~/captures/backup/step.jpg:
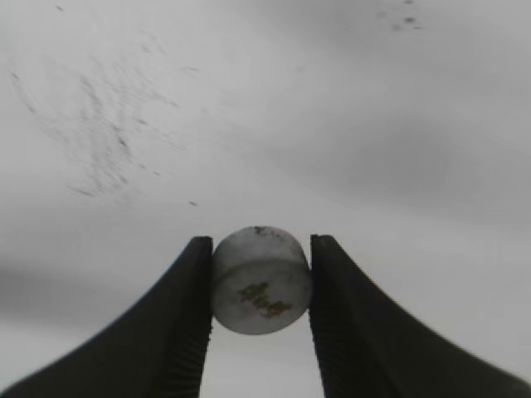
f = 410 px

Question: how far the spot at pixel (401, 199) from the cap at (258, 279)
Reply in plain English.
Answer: The real-world distance between the spot at pixel (401, 199) and the cap at (258, 279) is approximately 17.9 cm.

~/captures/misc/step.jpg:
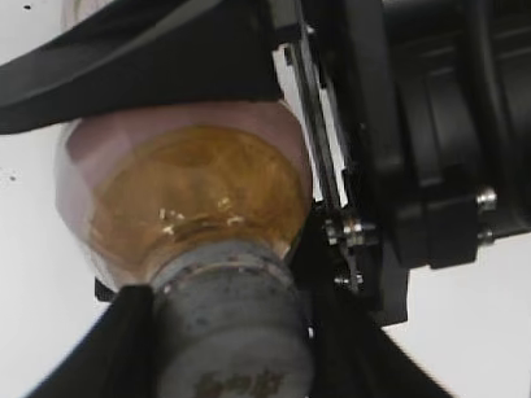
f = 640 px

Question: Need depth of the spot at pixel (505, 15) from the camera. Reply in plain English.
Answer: The distance from the camera to the spot at pixel (505, 15) is 13.6 cm.

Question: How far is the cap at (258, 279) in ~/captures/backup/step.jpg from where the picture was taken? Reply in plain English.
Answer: Relative to the camera, the cap at (258, 279) in ~/captures/backup/step.jpg sits at a depth of 10.4 cm.

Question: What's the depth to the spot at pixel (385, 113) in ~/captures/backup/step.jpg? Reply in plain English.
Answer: Seen from the camera, the spot at pixel (385, 113) in ~/captures/backup/step.jpg lies at a depth of 23.7 cm.

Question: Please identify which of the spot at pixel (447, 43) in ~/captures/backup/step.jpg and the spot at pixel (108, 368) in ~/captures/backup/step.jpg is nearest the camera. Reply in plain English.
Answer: Comparing the spot at pixel (447, 43) in ~/captures/backup/step.jpg with the spot at pixel (108, 368) in ~/captures/backup/step.jpg, the nearer to the camera is the spot at pixel (108, 368) in ~/captures/backup/step.jpg.

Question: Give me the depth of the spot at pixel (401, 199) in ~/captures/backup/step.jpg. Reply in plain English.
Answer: Along the camera's viewing axis, the spot at pixel (401, 199) in ~/captures/backup/step.jpg is 26.0 cm out.

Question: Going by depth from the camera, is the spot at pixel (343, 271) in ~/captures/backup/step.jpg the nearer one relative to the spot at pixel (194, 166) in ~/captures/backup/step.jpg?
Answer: yes

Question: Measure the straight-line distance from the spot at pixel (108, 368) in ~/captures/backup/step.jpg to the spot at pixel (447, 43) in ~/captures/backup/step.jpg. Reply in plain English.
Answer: The spot at pixel (447, 43) in ~/captures/backup/step.jpg lies at a distance from the spot at pixel (108, 368) in ~/captures/backup/step.jpg of about 22.7 cm.

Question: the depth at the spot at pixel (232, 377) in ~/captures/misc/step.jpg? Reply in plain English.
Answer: From the look of it, the spot at pixel (232, 377) in ~/captures/misc/step.jpg is 10.9 cm from the camera.

